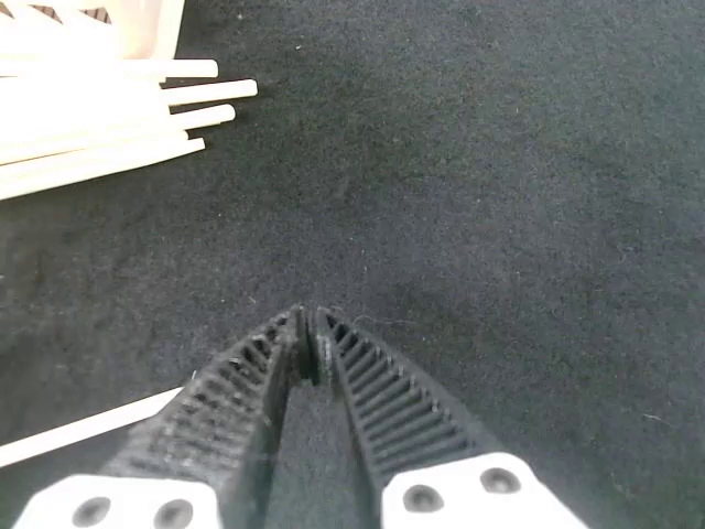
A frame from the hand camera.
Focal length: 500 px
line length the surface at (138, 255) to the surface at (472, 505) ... 0.14 meters.
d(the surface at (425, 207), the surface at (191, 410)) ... 0.12 meters.
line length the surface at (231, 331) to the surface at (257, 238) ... 0.03 meters.
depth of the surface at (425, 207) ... 0.19 meters.
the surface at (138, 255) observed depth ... 0.18 meters.
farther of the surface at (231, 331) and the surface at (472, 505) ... The surface at (231, 331).
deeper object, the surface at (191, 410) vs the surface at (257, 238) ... The surface at (257, 238).
